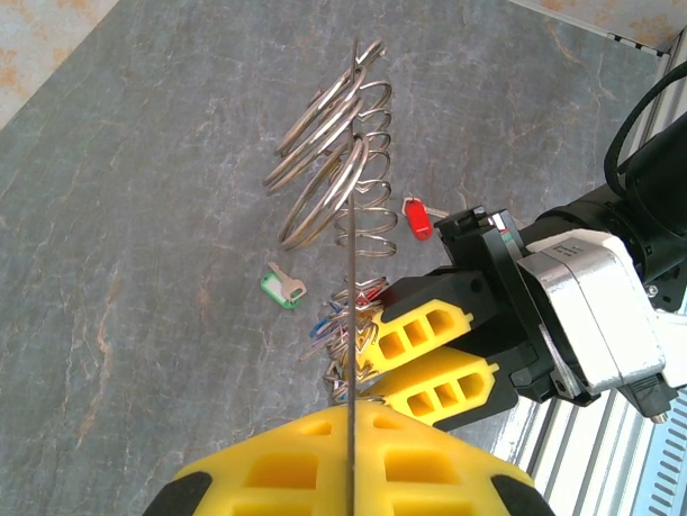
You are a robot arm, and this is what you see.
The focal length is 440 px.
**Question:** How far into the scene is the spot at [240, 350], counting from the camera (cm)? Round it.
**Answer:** 46 centimeters.

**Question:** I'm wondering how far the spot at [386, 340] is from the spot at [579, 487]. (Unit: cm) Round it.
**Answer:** 35 centimeters.

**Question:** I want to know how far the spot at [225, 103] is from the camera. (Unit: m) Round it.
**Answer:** 0.56 meters.

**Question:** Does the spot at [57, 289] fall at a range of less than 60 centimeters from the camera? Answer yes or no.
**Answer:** Yes.

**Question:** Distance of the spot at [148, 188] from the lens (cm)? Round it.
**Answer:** 52 centimeters.

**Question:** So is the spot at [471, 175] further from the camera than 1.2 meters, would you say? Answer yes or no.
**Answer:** No.

